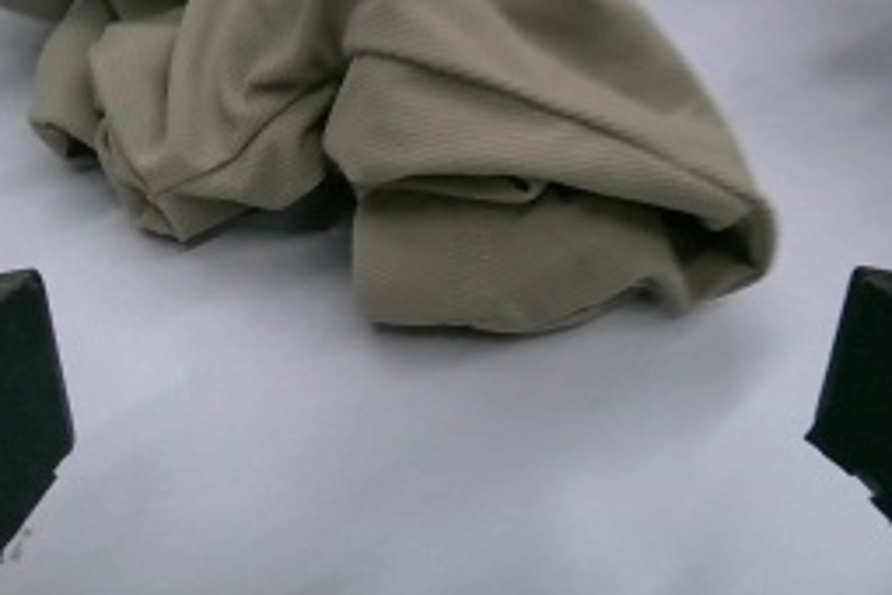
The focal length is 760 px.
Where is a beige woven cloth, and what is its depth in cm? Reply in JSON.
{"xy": [414, 57], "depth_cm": 14.2}
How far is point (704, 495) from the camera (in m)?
0.146
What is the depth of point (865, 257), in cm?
19.8
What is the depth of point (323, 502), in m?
0.137
